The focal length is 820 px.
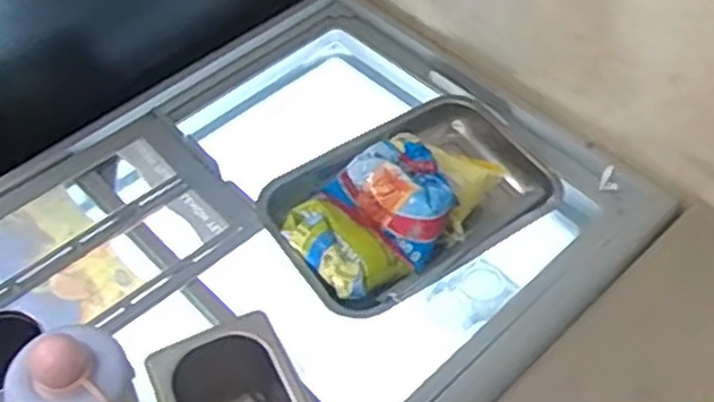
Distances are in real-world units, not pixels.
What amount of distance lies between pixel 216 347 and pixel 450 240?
0.938 ft

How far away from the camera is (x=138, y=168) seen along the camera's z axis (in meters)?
0.958

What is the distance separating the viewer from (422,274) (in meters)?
0.813

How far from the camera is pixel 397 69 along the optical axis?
108.9cm

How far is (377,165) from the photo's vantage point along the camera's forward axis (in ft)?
2.735

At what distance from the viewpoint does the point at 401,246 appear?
827mm

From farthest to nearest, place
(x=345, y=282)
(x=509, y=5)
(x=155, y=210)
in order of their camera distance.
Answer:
1. (x=509, y=5)
2. (x=155, y=210)
3. (x=345, y=282)

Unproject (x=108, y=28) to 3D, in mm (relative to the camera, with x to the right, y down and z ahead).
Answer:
(-318, -220, 1039)

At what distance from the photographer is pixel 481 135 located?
38.57 inches

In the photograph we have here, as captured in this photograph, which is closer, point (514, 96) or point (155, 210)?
point (155, 210)

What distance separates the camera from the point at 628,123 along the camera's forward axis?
965 millimetres

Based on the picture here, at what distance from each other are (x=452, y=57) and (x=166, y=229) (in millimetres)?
428

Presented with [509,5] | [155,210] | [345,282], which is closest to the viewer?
[345,282]

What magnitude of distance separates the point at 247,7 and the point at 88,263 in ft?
1.635

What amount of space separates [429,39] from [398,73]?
60 millimetres

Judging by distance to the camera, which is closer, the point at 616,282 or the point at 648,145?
the point at 616,282

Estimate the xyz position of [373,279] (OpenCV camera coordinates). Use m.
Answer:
(0.017, 0.077, 0.816)

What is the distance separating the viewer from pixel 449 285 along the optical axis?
110.5 cm

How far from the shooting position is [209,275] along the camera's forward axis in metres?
0.845

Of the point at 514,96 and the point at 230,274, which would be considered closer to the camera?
the point at 230,274

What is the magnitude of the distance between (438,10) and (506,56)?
0.110 m

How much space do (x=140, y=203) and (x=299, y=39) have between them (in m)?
0.338

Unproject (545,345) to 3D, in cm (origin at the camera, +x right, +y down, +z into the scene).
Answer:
(18.4, 14.1, 80.6)
